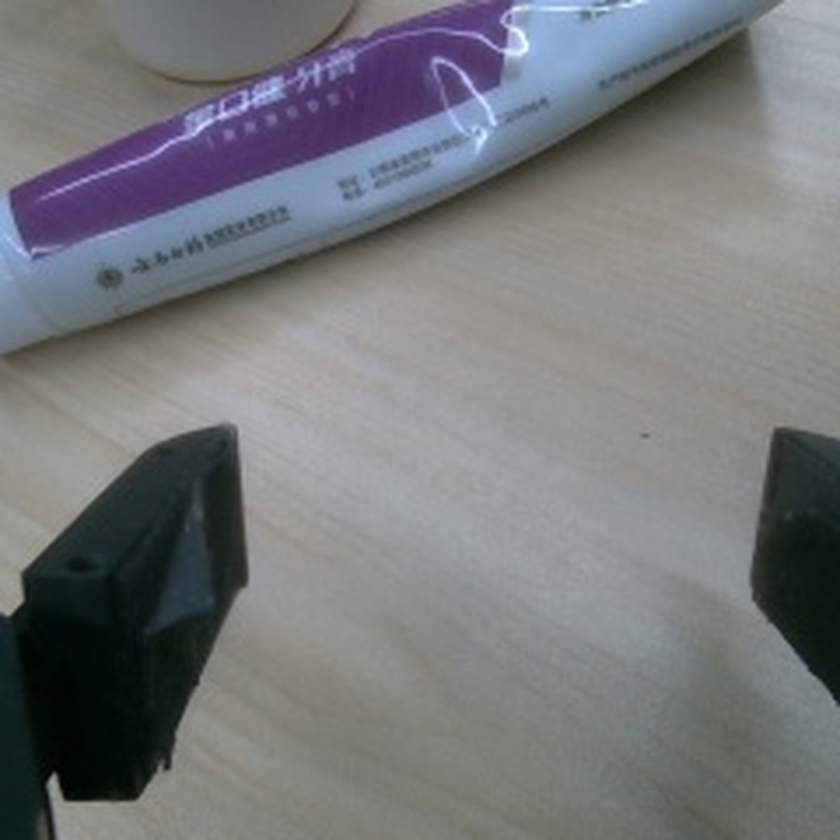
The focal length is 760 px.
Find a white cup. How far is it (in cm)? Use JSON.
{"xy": [201, 40], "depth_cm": 18.4}
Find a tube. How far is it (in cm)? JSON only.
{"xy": [407, 113], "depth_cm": 15.1}
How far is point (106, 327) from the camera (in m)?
0.163
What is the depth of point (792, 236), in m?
0.154
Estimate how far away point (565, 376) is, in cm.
14.4
